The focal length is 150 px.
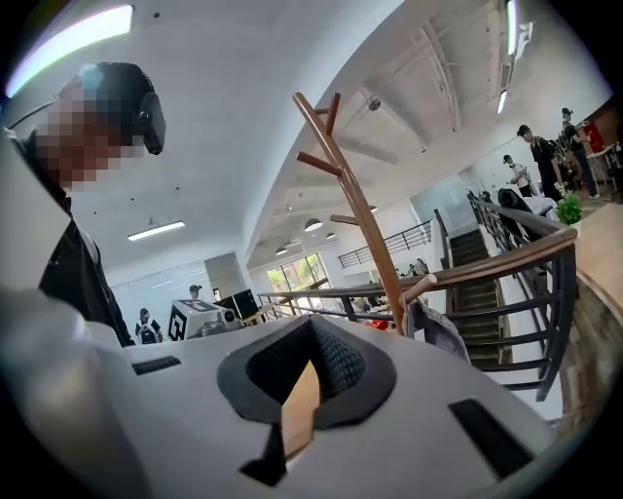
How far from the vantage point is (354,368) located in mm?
61

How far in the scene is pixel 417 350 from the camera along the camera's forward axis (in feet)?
0.180

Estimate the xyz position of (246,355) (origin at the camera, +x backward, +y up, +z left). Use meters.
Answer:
(-0.057, -0.051, 0.031)

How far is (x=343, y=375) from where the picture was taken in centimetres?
6.7

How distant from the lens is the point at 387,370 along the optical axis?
4.7cm

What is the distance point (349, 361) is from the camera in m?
0.065

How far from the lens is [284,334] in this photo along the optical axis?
7.7 cm

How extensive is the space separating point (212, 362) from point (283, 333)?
0.132 ft

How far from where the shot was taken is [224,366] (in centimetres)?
4.8

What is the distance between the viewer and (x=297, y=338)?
84mm

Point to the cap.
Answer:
(443, 331)

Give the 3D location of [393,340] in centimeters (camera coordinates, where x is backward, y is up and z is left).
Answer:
(-6.7, -5.1, -4.5)
